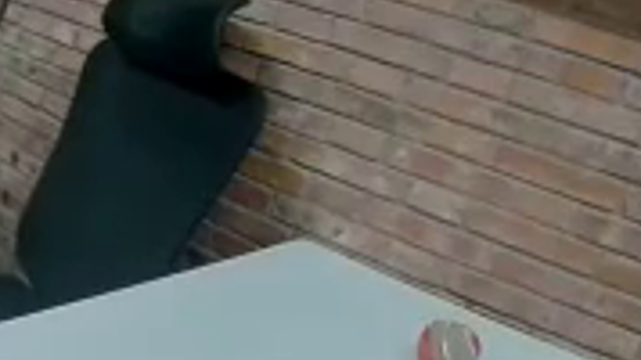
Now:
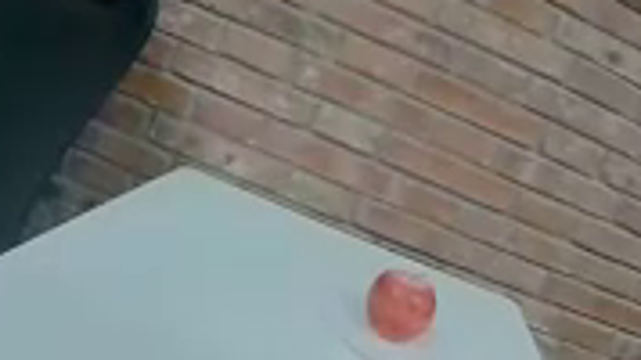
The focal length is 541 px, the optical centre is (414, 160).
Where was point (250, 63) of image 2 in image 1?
[352, 148]
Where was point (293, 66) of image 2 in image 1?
[387, 149]
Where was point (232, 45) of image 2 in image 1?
[338, 134]
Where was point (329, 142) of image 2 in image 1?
[421, 214]
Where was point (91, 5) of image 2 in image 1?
[215, 107]
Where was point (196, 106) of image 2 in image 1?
[310, 187]
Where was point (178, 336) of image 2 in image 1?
[243, 358]
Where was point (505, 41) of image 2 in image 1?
[577, 110]
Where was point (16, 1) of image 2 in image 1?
[164, 107]
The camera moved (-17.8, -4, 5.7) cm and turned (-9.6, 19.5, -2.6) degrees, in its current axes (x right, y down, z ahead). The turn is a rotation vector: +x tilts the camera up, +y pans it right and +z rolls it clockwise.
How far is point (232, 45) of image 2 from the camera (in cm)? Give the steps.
Match in image 1: (338, 134)
Lens distortion: too large to triangulate
Depth by eye: about 83.8 cm
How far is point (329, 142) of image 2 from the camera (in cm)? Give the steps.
Match in image 1: (421, 214)
Lens distortion: small
Without the rotation = (421, 214) rotated by (9.6, -19.5, 2.6) degrees = (230, 119)
Shift in x = 230 - 329 = -99 px
Pixels from centre = 230 - 414 = -184 px
Depth = (focal length * move right - pixels from centre * move ahead) / shift = (541 * (-17.8) - (-184) * 5.7) / (-99) = (-9629.8 - (-1048.8)) / (-99) = -8581 / (-99) = 86.7 cm
